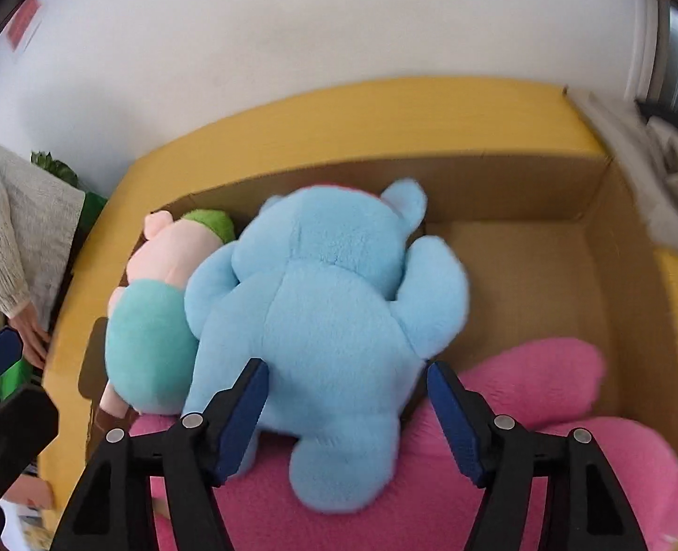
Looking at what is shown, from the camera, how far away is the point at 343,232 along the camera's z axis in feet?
0.507

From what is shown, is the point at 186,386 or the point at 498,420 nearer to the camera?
the point at 498,420

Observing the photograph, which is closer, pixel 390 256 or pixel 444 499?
pixel 444 499

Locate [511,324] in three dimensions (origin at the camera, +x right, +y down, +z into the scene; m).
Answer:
(0.123, 0.034, 0.177)

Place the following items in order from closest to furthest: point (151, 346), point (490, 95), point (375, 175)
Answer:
point (151, 346)
point (375, 175)
point (490, 95)

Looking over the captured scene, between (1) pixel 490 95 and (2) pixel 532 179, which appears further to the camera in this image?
(1) pixel 490 95

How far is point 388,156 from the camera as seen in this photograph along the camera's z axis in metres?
0.182

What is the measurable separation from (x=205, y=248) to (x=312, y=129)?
26.4 cm

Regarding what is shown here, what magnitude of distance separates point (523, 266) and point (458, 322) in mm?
114

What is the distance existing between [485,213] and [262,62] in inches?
19.02

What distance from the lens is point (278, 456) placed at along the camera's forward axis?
0.127 m

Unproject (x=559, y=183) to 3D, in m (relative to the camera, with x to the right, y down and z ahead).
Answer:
(0.168, -0.073, 0.164)

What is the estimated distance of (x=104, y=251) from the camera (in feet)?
1.374

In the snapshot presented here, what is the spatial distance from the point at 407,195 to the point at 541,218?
13.1 cm

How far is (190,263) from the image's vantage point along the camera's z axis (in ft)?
0.654

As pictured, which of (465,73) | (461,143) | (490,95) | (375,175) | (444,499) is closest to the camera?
(444,499)

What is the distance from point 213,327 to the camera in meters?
0.136

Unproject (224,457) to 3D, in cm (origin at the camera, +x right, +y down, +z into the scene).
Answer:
(-3.2, 4.9, 6.2)

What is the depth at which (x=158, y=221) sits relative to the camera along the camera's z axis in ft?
0.727

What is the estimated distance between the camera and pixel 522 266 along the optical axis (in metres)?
0.194

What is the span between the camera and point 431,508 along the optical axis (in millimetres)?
94

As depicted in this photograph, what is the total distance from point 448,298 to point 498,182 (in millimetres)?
116

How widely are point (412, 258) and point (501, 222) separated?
4.84 inches
